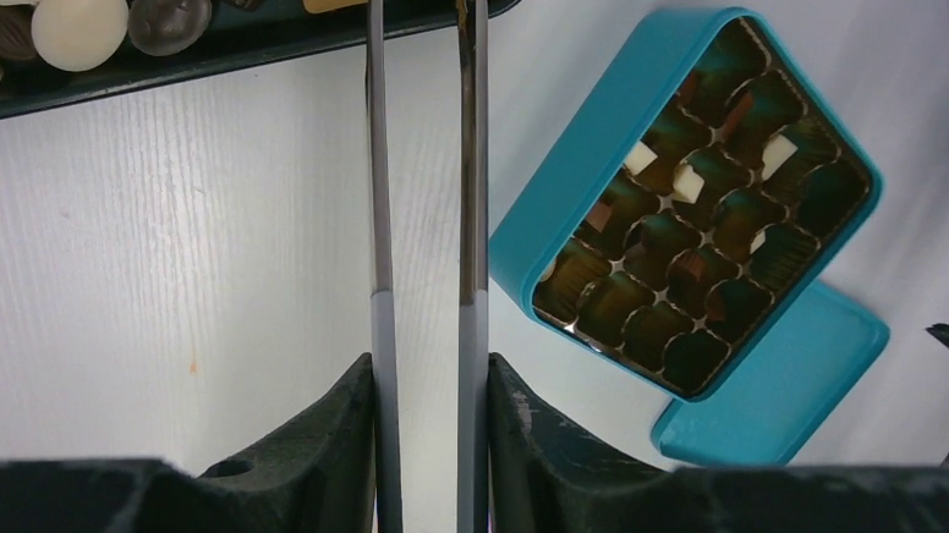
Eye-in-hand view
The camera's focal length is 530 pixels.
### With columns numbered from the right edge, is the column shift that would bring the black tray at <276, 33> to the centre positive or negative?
negative

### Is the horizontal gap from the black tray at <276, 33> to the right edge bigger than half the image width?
yes

